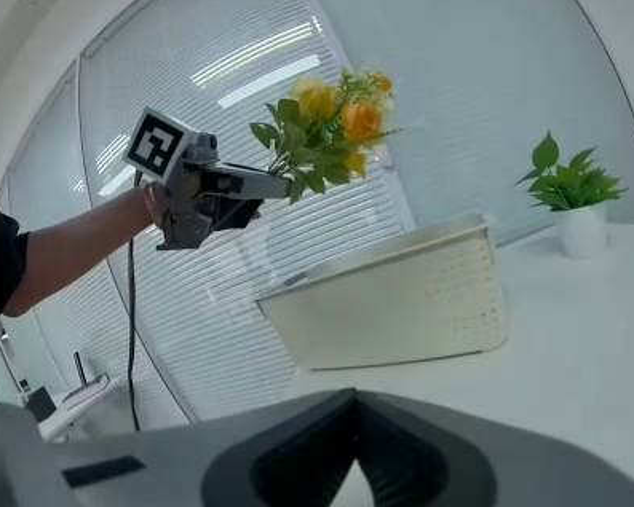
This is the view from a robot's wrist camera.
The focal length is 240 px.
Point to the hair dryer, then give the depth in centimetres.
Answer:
No hair dryer in view, so I can't say.
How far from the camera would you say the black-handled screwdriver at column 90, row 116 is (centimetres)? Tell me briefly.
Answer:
No black-handled screwdriver in view, so I can't say.
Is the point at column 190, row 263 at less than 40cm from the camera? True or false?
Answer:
false
